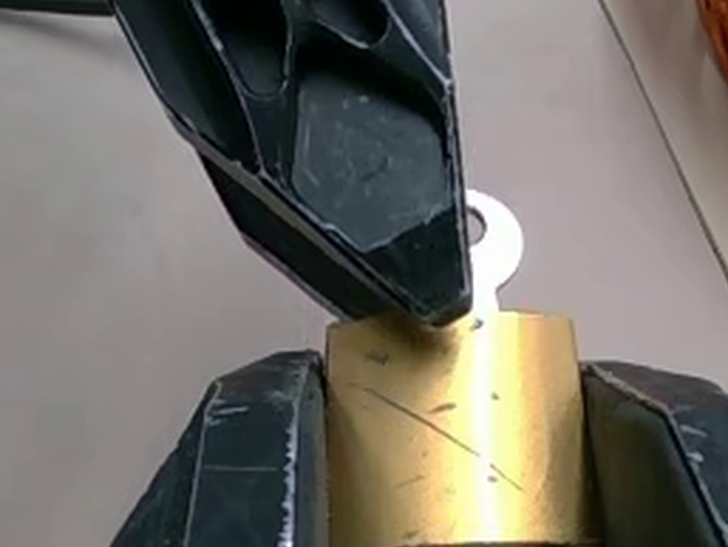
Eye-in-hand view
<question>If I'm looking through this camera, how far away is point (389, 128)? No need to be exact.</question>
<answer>Approximately 0.09 metres</answer>
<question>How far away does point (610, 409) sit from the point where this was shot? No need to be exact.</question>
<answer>Approximately 0.10 metres</answer>
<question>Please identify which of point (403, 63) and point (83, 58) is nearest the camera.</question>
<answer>Point (403, 63)</answer>
